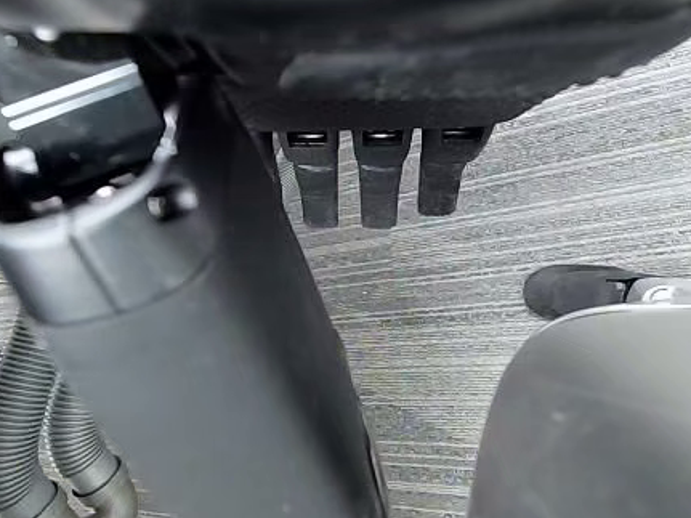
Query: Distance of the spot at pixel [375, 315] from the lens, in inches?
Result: 25.7 in
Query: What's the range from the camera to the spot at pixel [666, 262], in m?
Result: 0.510 m
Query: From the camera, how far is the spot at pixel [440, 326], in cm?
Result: 61.3 cm
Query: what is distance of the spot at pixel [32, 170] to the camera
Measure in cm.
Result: 5.2 cm
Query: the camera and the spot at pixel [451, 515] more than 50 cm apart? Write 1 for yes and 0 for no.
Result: 1
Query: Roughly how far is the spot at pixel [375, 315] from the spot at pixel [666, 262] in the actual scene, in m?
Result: 0.337 m
